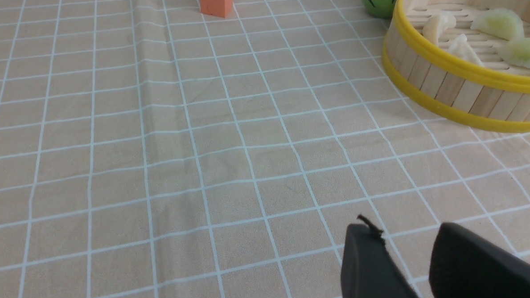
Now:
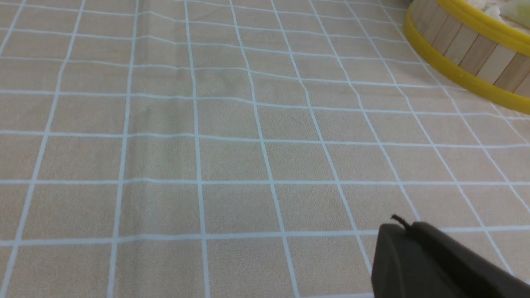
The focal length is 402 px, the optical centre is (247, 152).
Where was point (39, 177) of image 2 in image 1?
[92, 296]
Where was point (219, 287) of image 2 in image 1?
out of view
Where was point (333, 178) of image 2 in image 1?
[330, 244]
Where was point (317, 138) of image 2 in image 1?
[312, 204]
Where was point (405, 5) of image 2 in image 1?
[382, 32]
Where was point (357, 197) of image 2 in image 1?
hidden
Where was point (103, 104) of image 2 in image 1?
[128, 211]
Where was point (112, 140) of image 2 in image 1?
[142, 246]
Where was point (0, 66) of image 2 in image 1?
[39, 193]
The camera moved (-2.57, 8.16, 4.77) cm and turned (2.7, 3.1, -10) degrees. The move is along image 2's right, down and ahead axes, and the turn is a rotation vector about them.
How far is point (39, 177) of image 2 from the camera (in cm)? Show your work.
In image 1: (92, 296)
Lens distortion: small
Corrected for the turn = (92, 296) rotated by (-2.7, -3.1, 10) degrees = (38, 289)
Shift in y = 289 - 177 = 112 px
Pixels from centre = 289 - 152 = 137 px
Depth = (focal length * move down - pixels from centre * move ahead) / shift = (402 * 8.16 - 137 * 4.77) / 112 = (3280.32 - 653.49) / 112 = 2626.83 / 112 = 23.5 cm
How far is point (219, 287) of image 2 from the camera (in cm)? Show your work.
In image 1: out of view, so can't triangulate
Depth by eye ≈ 21.2 cm
